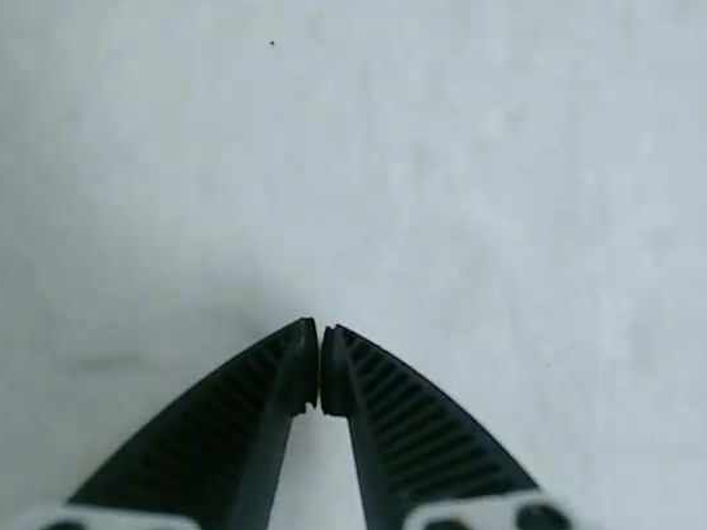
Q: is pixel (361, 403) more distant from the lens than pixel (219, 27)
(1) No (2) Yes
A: (1) No
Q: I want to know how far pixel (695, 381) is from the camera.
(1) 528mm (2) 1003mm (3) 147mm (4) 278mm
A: (3) 147mm
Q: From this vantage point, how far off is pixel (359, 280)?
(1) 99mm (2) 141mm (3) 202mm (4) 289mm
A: (2) 141mm
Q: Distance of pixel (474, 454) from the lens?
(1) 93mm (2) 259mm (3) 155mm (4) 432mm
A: (1) 93mm
